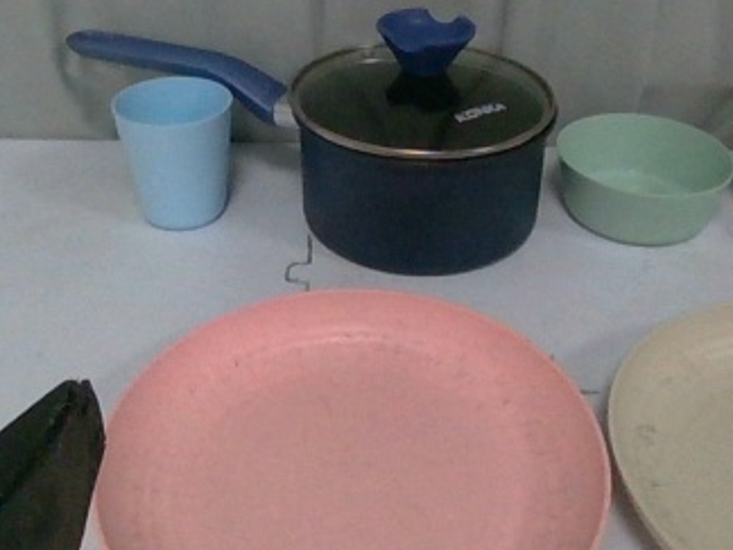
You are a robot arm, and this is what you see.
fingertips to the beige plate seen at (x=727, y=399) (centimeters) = 41
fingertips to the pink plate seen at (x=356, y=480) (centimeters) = 34
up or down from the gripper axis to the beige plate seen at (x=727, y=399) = down
